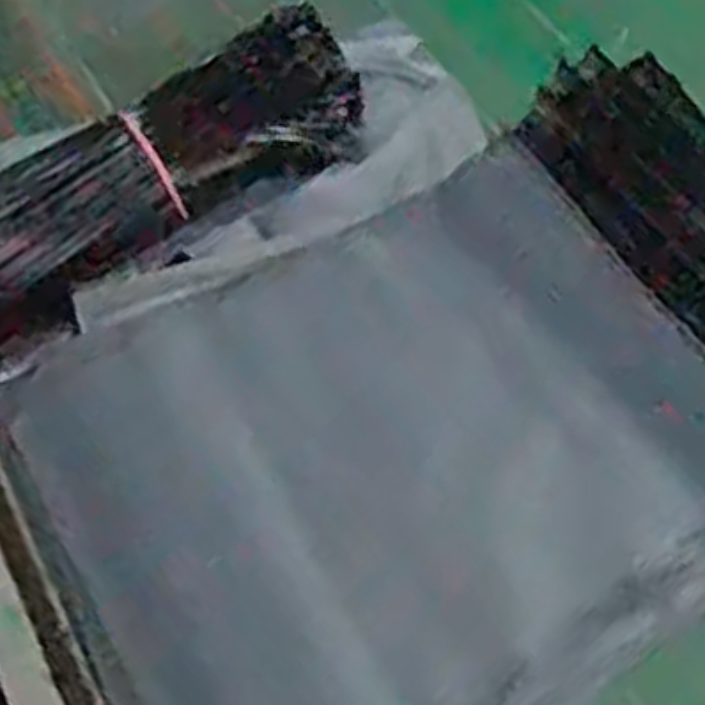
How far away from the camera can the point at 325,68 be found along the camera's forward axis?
826 millimetres

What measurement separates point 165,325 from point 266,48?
0.192 meters

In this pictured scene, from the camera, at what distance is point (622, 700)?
2.035 ft

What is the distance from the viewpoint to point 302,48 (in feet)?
2.707

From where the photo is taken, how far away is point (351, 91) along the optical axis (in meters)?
0.826

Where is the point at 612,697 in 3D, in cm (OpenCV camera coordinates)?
(12.1, 15.8, 62.1)

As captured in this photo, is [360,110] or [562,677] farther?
[360,110]

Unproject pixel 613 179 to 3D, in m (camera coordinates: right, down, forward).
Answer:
(0.158, -0.104, 0.770)

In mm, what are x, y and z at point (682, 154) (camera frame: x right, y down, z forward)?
(202, -120, 771)

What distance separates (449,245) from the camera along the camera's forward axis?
0.784 meters

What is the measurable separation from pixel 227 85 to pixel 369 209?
4.80 inches

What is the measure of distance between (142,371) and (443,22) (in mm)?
385

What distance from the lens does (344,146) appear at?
820mm

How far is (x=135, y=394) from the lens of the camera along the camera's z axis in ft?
2.518

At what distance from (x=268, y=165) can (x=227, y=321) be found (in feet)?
0.353

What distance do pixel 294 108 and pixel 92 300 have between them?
0.175 meters

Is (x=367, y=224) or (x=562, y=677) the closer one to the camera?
(x=562, y=677)

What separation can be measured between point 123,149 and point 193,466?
197mm

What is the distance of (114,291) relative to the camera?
0.774m

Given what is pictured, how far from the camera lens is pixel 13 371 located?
0.753m
